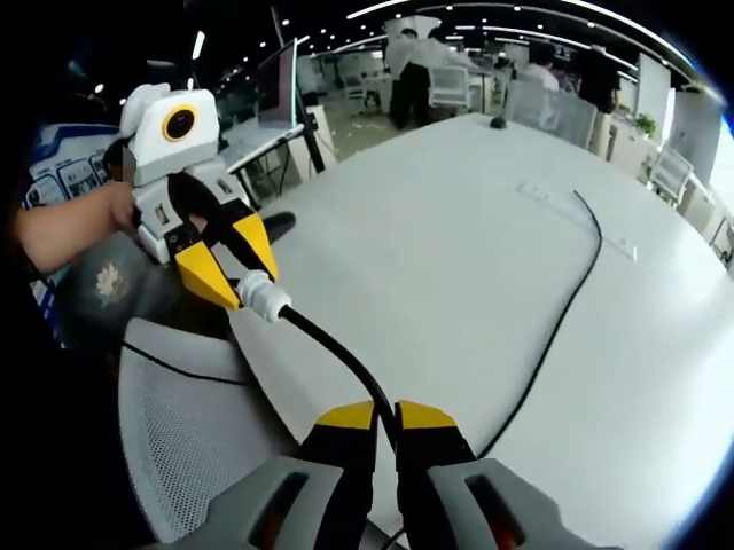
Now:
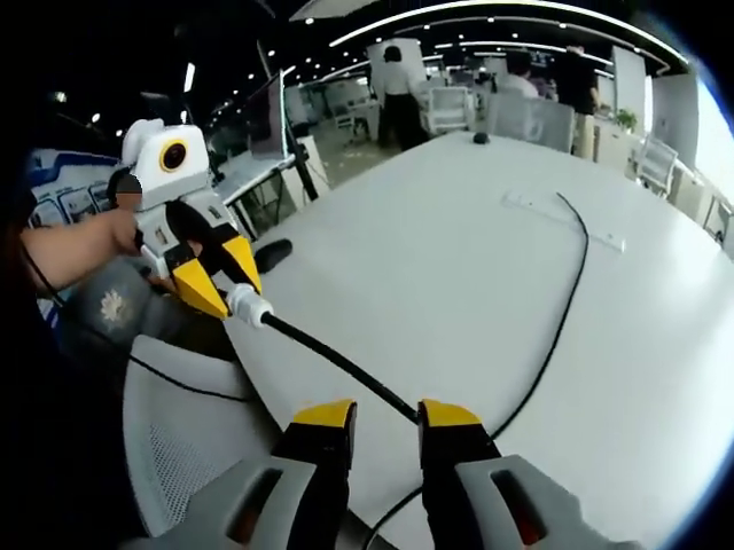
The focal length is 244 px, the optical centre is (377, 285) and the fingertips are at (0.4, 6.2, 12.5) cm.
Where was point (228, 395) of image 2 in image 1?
[225, 379]
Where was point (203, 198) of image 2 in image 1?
[211, 170]
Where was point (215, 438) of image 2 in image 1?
[212, 426]
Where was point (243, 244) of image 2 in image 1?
[257, 225]
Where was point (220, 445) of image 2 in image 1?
[217, 433]
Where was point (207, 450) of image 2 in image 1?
[204, 439]
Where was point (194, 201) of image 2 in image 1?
[201, 173]
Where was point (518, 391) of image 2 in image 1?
[516, 390]
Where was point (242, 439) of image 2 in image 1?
[239, 426]
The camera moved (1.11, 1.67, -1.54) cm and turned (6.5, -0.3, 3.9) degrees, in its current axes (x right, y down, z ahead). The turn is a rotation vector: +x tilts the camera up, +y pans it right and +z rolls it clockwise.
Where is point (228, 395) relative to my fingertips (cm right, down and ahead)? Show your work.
In image 1: (225, 379)
Lens distortion: too large to triangulate
Depth ≈ 25.9 cm
Right of the camera ≈ -20.1 cm
Down from the camera ≈ 15.0 cm
Offset = (right, down, depth) − fingertips = (-20.1, 15.0, 25.9) − (0.4, 6.2, 12.5) = (-20.5, 8.8, 13.4) cm
Between the fingers? no
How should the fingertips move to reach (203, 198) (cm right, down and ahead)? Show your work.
In image 1: (211, 170)
Lens distortion: too large to triangulate
Depth ≈ 16.2 cm
Right of the camera ≈ -15.1 cm
Down from the camera ≈ -7.5 cm
Offset = (right, down, depth) − fingertips = (-15.1, -7.5, 16.2) − (0.4, 6.2, 12.5) = (-15.5, -13.7, 3.7) cm
Between the fingers? no
